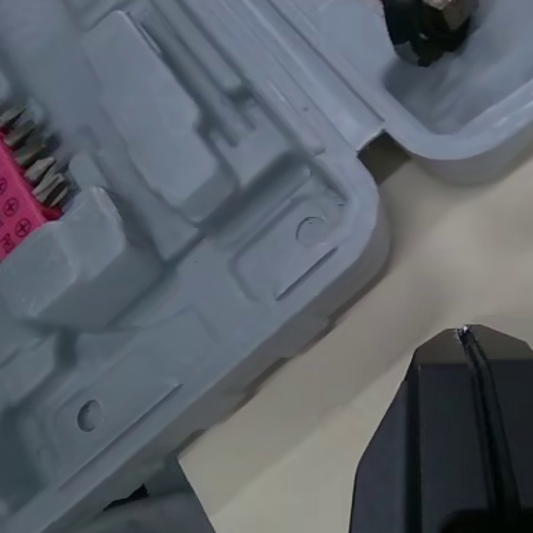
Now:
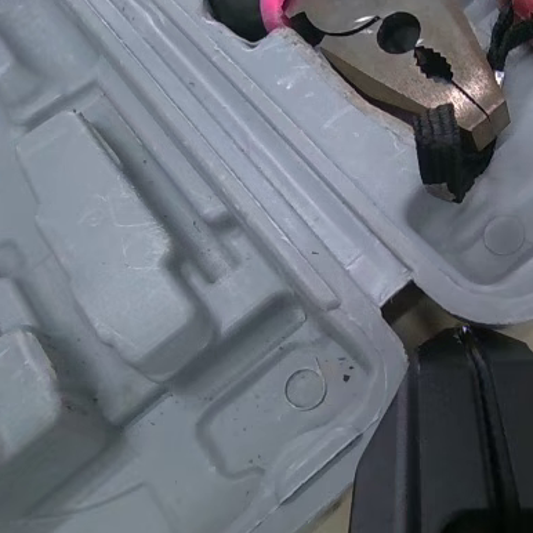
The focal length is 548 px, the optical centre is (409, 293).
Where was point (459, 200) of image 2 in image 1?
[424, 64]
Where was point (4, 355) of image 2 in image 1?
[84, 205]
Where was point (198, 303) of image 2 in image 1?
[222, 160]
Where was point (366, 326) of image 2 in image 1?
[345, 166]
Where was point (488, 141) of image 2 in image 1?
[459, 22]
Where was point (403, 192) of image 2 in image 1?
[382, 61]
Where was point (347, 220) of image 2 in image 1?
[336, 87]
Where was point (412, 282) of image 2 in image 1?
[384, 131]
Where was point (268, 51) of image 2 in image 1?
out of view
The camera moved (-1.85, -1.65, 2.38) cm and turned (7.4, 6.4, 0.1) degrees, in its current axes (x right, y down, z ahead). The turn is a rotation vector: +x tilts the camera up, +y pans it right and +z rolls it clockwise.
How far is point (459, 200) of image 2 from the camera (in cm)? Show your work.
Same point in image 1: (424, 64)
Lens distortion: small
Corrected for the turn = (424, 64) rotated by (-7.4, -6.4, -0.1) degrees = (363, 143)
Disparity in x = 363 - 459 = -96 px
Pixels from centre = 363 - 409 = -46 px
Depth = (focal length · move right - pixels from centre · move ahead) / disparity = (548 · (-1.85) - (-46) · 2.38) / (-96) = (-1013.8 - (-109.48)) / (-96) = -904.32 / (-96) = 9.4 cm
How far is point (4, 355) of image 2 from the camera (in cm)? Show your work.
Same point in image 1: (84, 205)
Lens distortion: small
Corrected for the turn = (84, 205) rotated by (-7.4, -6.4, -0.1) degrees = (0, 273)
Disparity in y = 273 - 355 = -82 px
Pixels from centre = 273 - 293 = -20 px
Depth = (focal length · move down - pixels from centre · move ahead) / disparity = (548 · (-1.65) - (-20) · 2.38) / (-82) = (-904.2 - (-47.6)) / (-82) = -856.6 / (-82) = 10.4 cm
